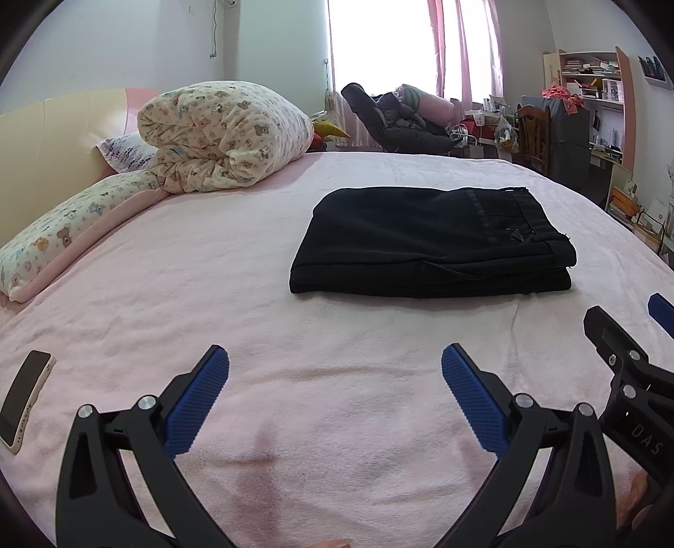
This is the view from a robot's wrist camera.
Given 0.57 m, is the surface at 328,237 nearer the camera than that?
yes

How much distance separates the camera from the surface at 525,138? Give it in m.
1.373

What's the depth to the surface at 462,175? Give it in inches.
28.4

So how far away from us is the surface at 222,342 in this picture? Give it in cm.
19.1

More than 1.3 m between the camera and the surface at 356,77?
yes

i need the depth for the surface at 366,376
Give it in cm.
16.3

